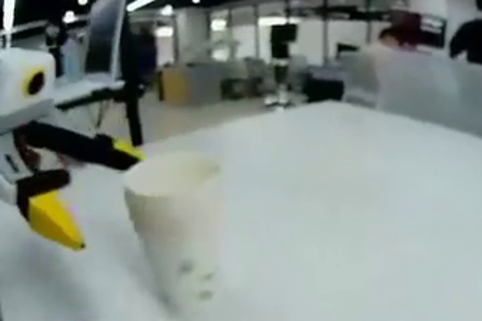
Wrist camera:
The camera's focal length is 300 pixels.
What would a ruler say the cup is, lengthwise (centimetres)? A rough figure will do. around 12 centimetres
What gripper opening do I need for the cup (centimetres)? A rough figure will do. around 6 centimetres
depth from camera for the cup
[centimetres] A rough figure will do. around 19 centimetres
